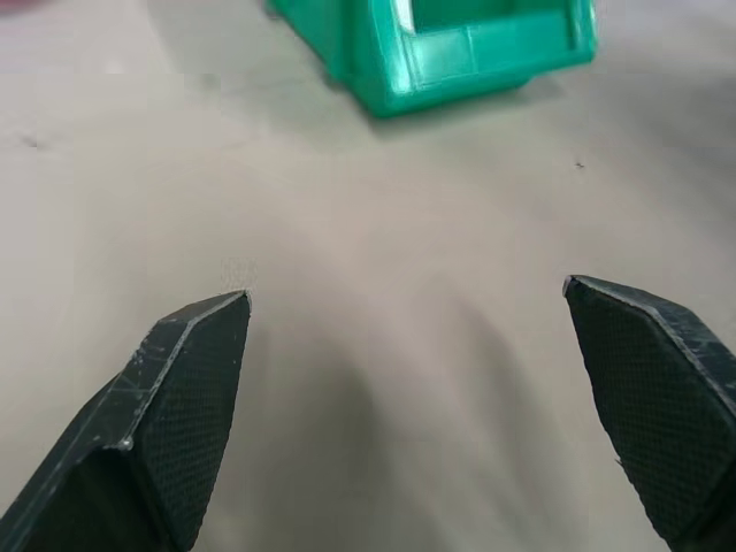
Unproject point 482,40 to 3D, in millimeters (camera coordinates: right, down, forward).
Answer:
(51, -106, 201)

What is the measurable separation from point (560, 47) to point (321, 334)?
0.181 m

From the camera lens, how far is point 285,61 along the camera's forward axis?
249 mm

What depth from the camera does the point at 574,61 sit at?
0.715ft

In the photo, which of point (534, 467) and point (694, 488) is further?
point (534, 467)

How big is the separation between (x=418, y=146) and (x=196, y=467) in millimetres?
176

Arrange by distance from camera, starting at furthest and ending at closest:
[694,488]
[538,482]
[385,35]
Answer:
[385,35]
[538,482]
[694,488]

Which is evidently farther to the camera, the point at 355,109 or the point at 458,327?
the point at 355,109

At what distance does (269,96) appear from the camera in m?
0.227

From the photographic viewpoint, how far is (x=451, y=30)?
195 millimetres

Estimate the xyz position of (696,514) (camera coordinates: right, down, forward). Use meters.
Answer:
(0.045, 0.032, 0.061)

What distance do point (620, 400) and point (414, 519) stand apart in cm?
5.7

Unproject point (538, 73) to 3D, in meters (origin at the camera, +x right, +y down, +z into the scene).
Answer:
(0.082, -0.098, 0.217)

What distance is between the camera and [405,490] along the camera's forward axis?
112mm

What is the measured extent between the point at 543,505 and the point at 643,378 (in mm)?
55

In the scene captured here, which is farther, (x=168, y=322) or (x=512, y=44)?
(x=512, y=44)

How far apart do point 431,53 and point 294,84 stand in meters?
0.078

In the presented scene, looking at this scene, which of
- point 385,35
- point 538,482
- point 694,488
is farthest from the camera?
point 385,35

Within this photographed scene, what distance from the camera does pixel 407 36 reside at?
7.36 inches

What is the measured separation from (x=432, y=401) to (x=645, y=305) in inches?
2.62

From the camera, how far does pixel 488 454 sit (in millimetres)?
119

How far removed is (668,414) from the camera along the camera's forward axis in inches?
2.62

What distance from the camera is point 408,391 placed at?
128mm
